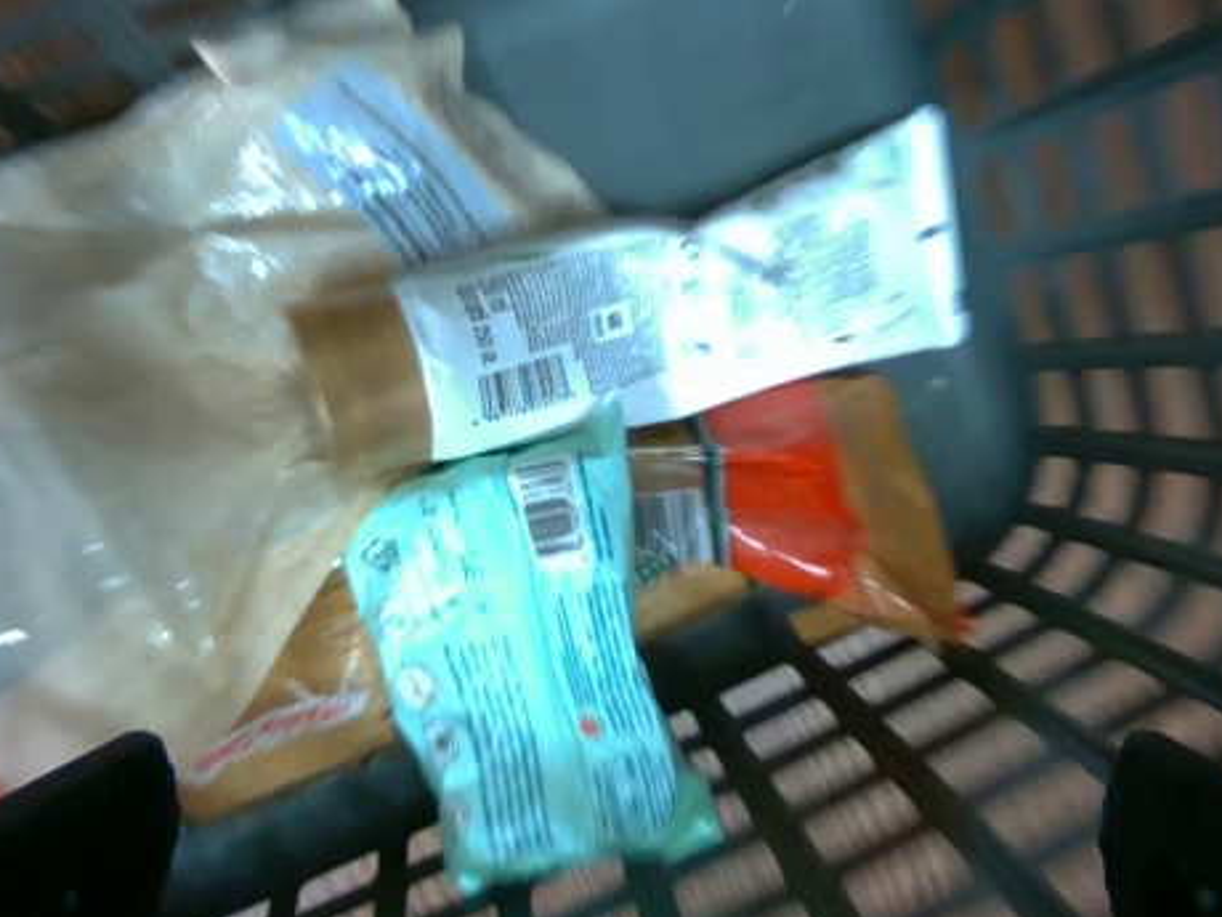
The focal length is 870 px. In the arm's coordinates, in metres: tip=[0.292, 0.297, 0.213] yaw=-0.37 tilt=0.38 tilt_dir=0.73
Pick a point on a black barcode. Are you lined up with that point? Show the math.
Black barcode: at (527, 386)
Where the gripper would land: (523, 548)
Error right in the image ≈ 0.001 m
Error up in the image ≈ 0.042 m
Image right, in the arm's axes = (cos(yaw), sin(yaw)) = (cos(-0.37), sin(-0.37)) = (0.932, -0.362)
Image up, in the arm's axes = (-sin(yaw), cos(yaw)) = (0.362, 0.932)
Move = error right * image right + error up * image up = 0.001 * (0.932, -0.362) + 0.042 * (0.362, 0.932) = (0.016, 0.039) m
New position = tip + move = (0.292, 0.297) + (0.016, 0.039) = (0.308, 0.336) m
Distance to move = sqrt(0.016^2 + 0.039^2) = 0.042 m
Lined up (within 0.02 m)? 0.042 >= 0.02, so no
